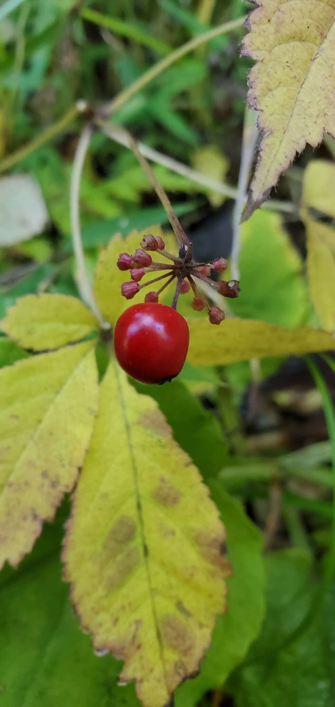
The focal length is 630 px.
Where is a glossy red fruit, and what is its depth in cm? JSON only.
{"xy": [151, 342], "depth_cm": 6.7}
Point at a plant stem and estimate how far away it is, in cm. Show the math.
Pixel: (76, 224)
Edges: (86, 125), (103, 327)
Span in the image = sqrt((103 - 86)**2 + (327 - 125)**2) = 203 px
Physical span ~ 3.4 cm
Depth = focal length * physical span / span in the image = 630 * 3.4 / 203 = 10.6 cm
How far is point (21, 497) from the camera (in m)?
0.08
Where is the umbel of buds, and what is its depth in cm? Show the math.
Pixel: (176, 271)
Edges: (119, 257), (236, 294)
Span in the image = sqrt((236 - 119)**2 + (294 - 257)**2) = 123 px
Physical span ~ 1.4 cm
Depth = focal length * physical span / span in the image = 630 * 1.4 / 123 = 7.2 cm
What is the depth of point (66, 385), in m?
0.08
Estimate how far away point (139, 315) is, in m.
0.07
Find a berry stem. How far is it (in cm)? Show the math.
Pixel: (161, 196)
Edges: (123, 128), (187, 250)
Span in the image = sqrt((187 - 123)**2 + (250 - 128)**2) = 138 px
Physical span ~ 1.7 cm
Depth = focal length * physical span / span in the image = 630 * 1.7 / 138 = 7.8 cm
